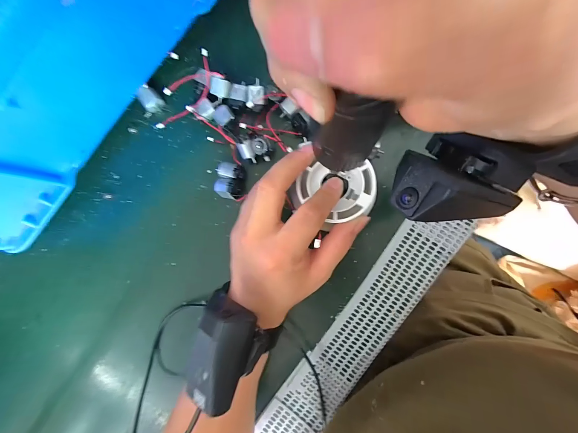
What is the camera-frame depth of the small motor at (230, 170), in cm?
27.5
